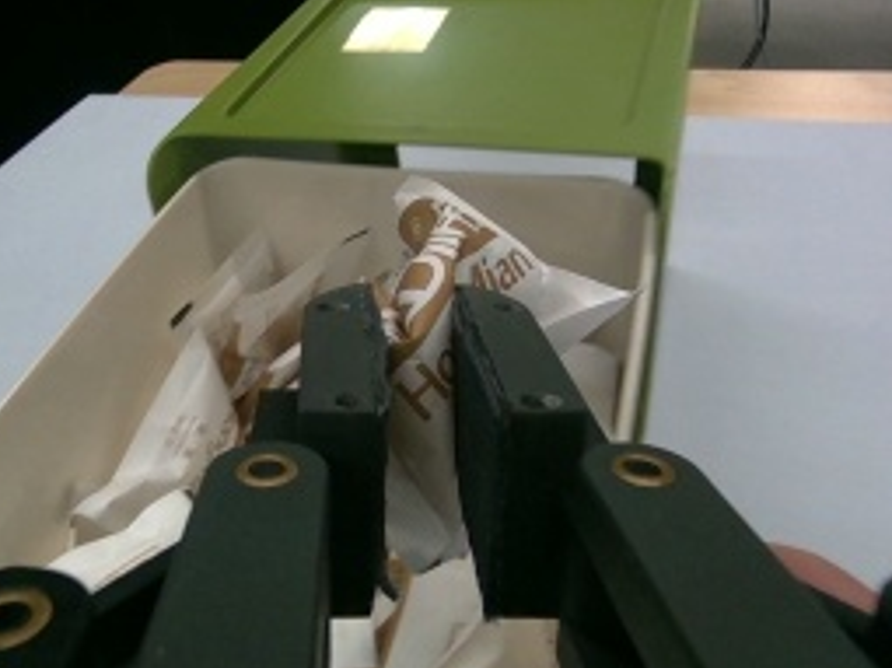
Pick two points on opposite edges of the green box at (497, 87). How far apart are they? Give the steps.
True size ≈ 13.8 cm
Edge pixels: (224, 80), (682, 92)
Apparent size = sqrt((682 - 224)^2 + (92 - 80)^2) = 458 px
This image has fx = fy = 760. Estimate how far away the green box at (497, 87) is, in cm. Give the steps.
Distance = focal length * true size / apparent size = 760 * 13.8 / 458 = 22.9 cm
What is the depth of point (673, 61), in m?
0.20
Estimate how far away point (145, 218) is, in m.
0.44
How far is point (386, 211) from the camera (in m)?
0.22
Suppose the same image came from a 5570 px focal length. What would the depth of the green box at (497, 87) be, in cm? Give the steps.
Distance = focal length * true size / apparent size = 5570 * 13.8 / 458 = 167.8 cm
